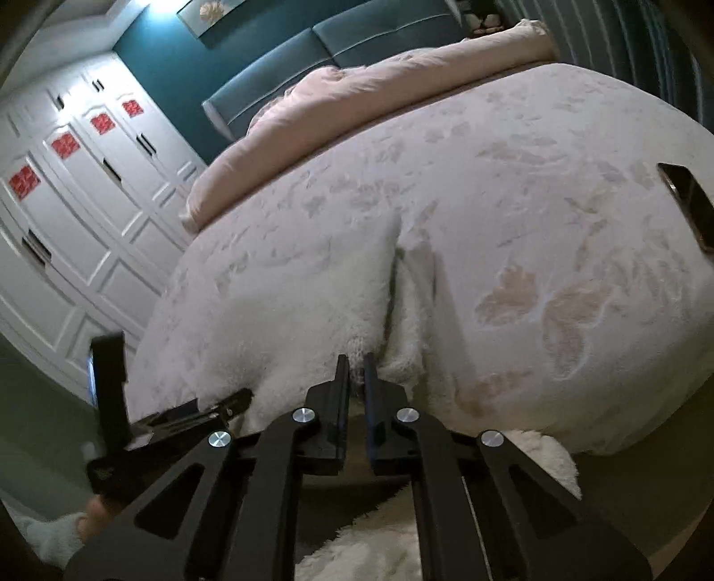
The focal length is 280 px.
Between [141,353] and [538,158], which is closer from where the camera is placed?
[538,158]

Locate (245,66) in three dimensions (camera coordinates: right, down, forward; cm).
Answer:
(-78.7, -160.4, 135.8)

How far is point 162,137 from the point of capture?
5.104 feet

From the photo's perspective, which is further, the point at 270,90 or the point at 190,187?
the point at 190,187

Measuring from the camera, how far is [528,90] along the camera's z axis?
1.502ft

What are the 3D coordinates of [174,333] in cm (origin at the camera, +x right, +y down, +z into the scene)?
(-41.4, 9.7, 52.8)

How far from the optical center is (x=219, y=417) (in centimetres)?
17.6

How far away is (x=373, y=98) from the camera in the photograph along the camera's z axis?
0.722 metres

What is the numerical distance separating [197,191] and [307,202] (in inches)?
28.81

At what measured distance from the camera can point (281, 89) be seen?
1.429 meters

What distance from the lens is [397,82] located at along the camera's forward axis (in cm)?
67.8

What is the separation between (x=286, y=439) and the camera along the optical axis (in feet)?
0.223

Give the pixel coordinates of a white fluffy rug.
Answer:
(383, 549)

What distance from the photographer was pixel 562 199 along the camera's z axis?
0.233m

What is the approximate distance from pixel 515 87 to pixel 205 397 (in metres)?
0.930

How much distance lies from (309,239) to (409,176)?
0.203 metres

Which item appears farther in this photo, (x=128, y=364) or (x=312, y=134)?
(x=128, y=364)

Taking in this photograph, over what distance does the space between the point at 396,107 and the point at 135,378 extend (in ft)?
3.620
